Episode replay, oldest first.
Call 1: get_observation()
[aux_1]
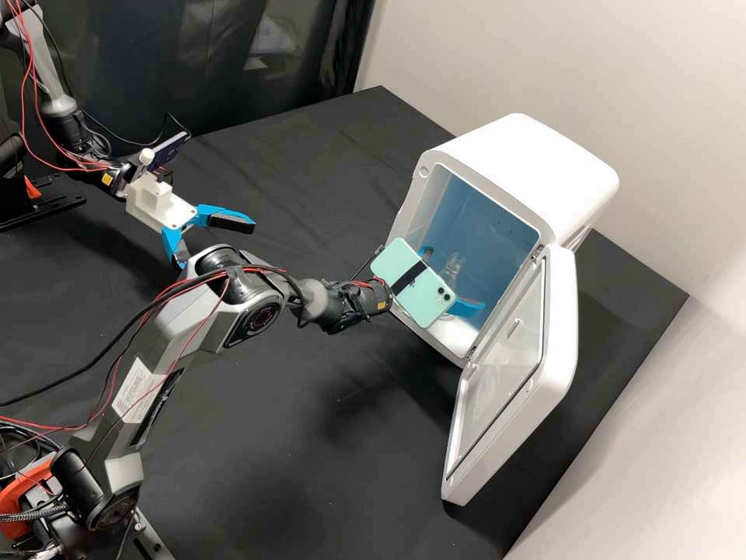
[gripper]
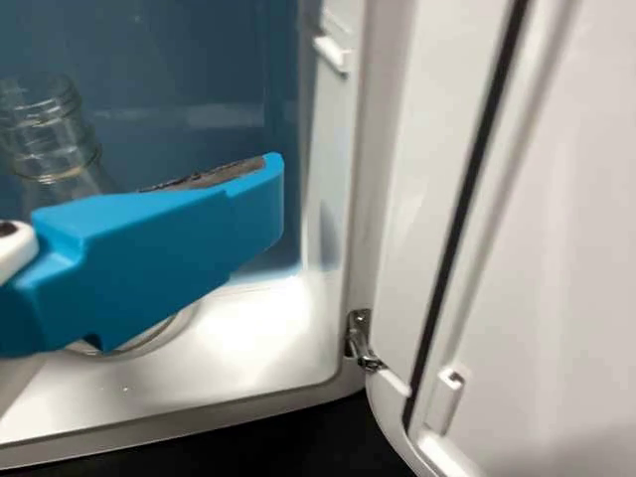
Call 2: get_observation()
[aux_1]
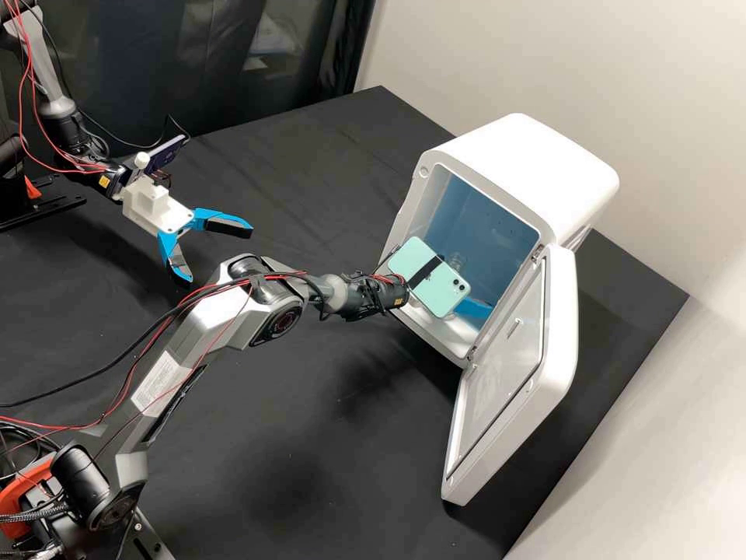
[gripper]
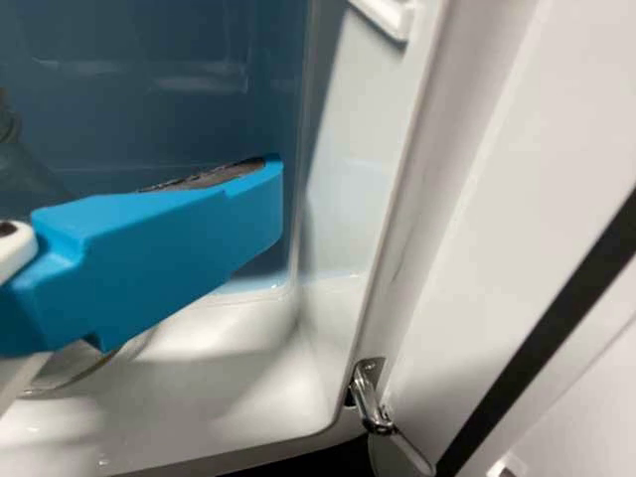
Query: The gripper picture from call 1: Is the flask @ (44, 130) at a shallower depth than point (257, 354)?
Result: Yes
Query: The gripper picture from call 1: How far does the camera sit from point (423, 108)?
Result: 134 millimeters
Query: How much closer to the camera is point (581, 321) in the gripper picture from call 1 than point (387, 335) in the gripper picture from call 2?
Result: 27 millimeters
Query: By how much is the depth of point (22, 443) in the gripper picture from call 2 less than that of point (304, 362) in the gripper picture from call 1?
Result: 69 millimeters
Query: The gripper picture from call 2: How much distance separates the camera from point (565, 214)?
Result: 83 millimeters
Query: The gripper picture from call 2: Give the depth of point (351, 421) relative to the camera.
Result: 192 millimeters
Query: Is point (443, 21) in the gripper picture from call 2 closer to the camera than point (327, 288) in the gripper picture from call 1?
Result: Yes
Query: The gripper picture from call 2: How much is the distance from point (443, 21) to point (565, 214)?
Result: 43 millimeters
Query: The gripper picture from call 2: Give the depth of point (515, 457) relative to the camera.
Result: 122 millimeters
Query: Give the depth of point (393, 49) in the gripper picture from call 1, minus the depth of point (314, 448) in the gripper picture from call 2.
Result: -67 millimeters
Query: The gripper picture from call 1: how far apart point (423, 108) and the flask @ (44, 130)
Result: 150 millimeters
